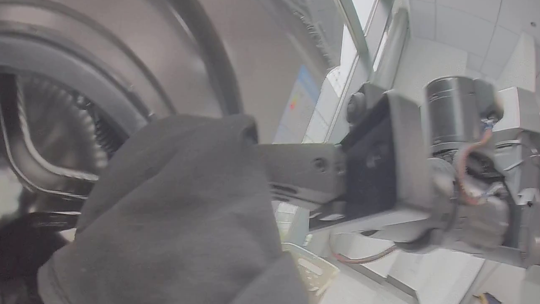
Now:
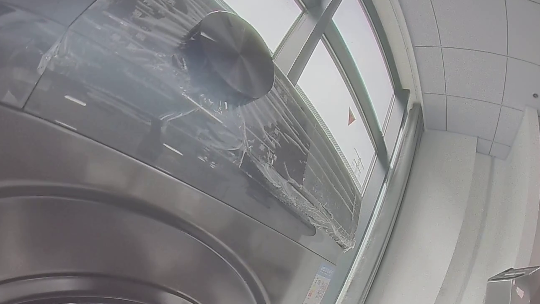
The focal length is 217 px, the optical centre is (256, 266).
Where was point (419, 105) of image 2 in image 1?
[405, 10]
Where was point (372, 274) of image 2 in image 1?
hidden
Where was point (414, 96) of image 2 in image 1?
[400, 0]
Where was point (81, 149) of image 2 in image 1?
out of view
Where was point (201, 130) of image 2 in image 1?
out of view
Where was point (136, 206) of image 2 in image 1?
out of view
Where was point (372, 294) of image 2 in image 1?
hidden
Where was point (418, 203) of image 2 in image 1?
hidden
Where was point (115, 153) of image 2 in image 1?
out of view
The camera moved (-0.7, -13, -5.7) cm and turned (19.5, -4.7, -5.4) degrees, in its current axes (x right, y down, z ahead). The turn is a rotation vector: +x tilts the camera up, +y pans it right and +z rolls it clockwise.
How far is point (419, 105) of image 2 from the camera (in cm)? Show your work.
In image 1: (405, 10)
Lens distortion: too large to triangulate
Estimated depth ≈ 174.7 cm
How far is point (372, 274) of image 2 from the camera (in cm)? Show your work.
In image 1: hidden, so can't triangulate
Estimated depth ≈ 202.0 cm
